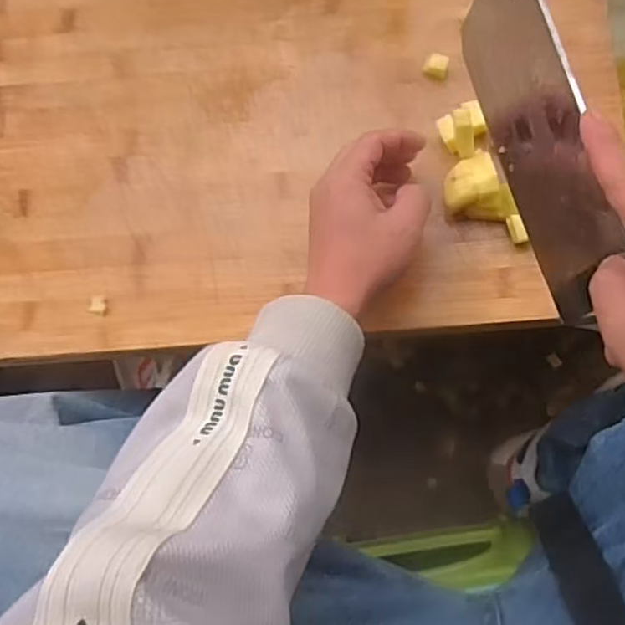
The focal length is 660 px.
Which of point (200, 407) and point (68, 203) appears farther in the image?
point (68, 203)

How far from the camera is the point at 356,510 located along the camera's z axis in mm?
801

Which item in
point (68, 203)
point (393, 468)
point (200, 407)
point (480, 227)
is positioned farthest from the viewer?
point (393, 468)

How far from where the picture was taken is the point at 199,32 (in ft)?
1.79

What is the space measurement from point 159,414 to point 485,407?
20.42 inches

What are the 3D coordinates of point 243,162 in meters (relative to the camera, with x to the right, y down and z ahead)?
(-0.046, -0.112, 0.513)

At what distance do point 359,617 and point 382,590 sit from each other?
0.02m

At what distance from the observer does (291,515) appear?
0.31 metres

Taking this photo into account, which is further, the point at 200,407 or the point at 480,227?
the point at 480,227

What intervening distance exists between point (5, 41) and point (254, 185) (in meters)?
0.23

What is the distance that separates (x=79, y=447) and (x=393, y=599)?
21.3cm

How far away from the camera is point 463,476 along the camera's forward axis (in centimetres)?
77.5

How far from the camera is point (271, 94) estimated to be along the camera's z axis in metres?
0.52

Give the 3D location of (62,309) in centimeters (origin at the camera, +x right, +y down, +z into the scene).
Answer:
(-17.4, -0.1, 50.9)

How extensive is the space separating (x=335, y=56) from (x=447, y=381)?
42.7cm

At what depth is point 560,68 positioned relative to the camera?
0.30 meters

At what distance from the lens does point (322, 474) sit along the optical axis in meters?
0.35

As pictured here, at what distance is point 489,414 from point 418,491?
12.8cm

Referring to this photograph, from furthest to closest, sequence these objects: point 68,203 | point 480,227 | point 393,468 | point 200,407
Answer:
point 393,468, point 68,203, point 480,227, point 200,407

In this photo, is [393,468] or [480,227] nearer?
[480,227]

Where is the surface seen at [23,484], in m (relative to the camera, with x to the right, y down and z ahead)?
(-0.152, 0.095, 0.387)

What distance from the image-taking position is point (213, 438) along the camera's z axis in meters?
0.34

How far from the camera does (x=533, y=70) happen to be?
0.33m
